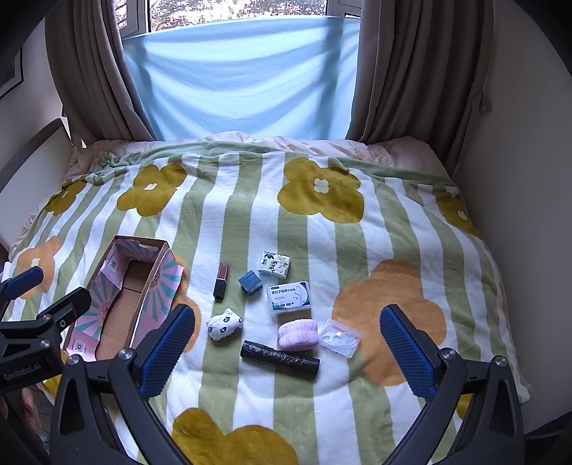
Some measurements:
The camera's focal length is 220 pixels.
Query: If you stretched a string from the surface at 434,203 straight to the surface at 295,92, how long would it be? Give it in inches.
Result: 28.4 in.
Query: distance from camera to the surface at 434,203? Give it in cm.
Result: 57.0 cm.
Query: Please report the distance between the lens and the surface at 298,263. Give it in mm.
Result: 490 mm.
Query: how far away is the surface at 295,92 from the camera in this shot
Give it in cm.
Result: 81.0 cm.
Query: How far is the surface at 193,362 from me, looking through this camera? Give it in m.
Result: 0.354 m.
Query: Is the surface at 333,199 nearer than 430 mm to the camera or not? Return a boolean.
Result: False
